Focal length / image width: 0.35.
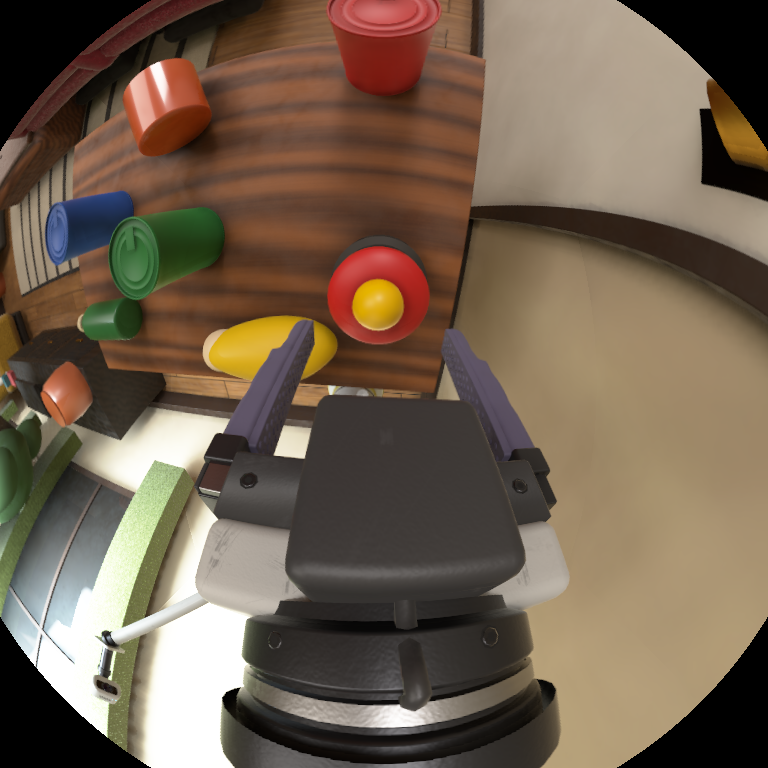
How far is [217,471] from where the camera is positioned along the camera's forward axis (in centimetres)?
6.5

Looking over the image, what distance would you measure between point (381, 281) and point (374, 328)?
41mm

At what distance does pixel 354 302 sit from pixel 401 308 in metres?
0.04

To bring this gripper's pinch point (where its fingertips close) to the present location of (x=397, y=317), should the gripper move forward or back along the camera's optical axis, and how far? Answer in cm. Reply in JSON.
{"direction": "forward", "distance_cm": 5.9}

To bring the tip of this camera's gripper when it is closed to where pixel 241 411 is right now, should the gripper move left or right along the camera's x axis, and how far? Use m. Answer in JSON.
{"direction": "left", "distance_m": 0.048}

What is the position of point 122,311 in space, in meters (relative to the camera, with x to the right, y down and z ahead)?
(-0.406, -0.113, 0.269)

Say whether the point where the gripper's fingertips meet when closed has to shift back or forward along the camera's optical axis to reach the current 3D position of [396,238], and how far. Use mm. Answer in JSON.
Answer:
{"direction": "forward", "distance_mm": 112}

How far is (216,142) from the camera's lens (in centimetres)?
19.4

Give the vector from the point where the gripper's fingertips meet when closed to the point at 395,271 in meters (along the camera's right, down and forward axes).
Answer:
(0.013, -0.067, 0.054)

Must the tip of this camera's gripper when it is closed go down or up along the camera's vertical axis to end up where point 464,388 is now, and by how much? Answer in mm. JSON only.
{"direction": "down", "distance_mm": 32}

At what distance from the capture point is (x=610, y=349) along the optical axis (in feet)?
0.92

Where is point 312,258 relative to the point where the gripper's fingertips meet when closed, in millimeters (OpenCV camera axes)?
(-85, -124, 134)

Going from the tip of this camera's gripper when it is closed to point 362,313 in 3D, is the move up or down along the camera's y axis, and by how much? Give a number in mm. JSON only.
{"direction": "up", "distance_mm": 27}

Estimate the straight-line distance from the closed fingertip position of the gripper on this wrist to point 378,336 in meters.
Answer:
0.09

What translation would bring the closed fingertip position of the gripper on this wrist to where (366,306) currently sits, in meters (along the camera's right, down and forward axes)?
(-0.011, -0.032, 0.045)

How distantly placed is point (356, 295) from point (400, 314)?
0.04 meters

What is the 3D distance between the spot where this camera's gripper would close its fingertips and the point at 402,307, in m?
0.07

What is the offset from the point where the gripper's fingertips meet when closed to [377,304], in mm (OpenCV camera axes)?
(-2, -33, 42)

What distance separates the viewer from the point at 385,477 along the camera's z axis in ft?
0.12

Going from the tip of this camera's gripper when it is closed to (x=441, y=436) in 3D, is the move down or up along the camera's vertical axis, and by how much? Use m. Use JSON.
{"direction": "down", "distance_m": 0.039}
